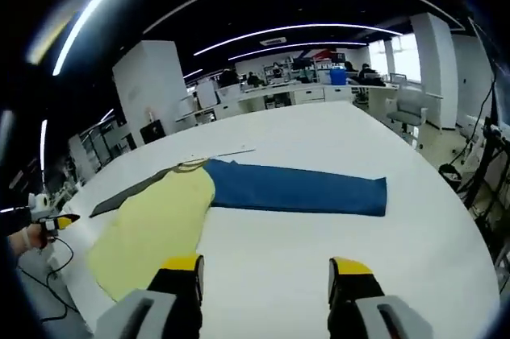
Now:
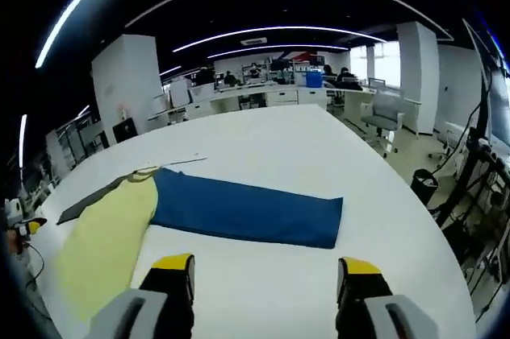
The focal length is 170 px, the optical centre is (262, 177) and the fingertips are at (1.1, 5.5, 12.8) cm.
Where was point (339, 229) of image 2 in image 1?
[387, 201]
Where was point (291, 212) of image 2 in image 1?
[343, 189]
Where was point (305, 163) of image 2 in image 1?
[346, 151]
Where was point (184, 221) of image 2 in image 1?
[247, 201]
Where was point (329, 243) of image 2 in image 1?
[380, 211]
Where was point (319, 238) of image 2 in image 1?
[370, 208]
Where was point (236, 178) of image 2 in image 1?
[287, 164]
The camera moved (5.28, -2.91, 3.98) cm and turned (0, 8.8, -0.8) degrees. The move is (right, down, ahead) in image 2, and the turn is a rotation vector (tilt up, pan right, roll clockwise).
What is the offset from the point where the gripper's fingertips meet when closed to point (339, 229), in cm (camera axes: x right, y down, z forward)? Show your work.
Same point in image 1: (387, 201)
Lens distortion: significant, but it mostly cancels in the depth
Without the rotation = (387, 201) rotated by (0, -8.8, 0.8) degrees = (350, 200)
Shift in y = 200 - 229 = -29 px
Pixels from centre = 200 - 177 = 23 px
Depth = (focal length * move down - pixels from centre * move ahead) / shift = (170 * (-2.91) - 23 * 3.98) / (-29) = (-494.7 - 91.54) / (-29) = -586.24 / (-29) = 20.2 cm
Right of the camera ≈ 10.2 cm
Down from the camera ≈ 7.0 cm
From the fingertips = (right, down, depth) - fingertips = (10.2, 7.0, 20.2) - (1.1, 5.5, 12.8) = (9.1, 1.5, 7.4) cm
Between the fingers? no
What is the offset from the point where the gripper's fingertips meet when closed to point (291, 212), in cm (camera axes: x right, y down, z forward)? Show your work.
Same point in image 1: (343, 189)
Lens distortion: too large to triangulate
Estimated depth ≈ 24.4 cm
Right of the camera ≈ 4.3 cm
Down from the camera ≈ 5.3 cm
From the fingertips = (right, down, depth) - fingertips = (4.3, 5.3, 24.4) - (1.1, 5.5, 12.8) = (3.2, -0.2, 11.6) cm
Between the fingers? no
